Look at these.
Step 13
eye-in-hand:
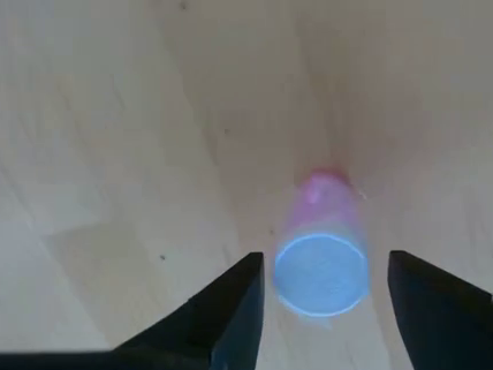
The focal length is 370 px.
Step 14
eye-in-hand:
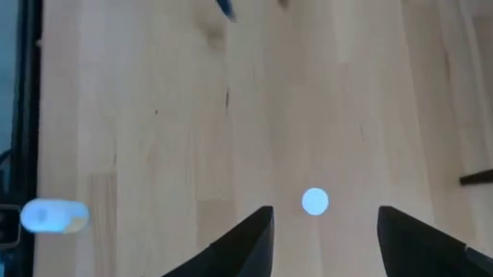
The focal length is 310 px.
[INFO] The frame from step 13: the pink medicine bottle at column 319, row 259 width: 0.024 m
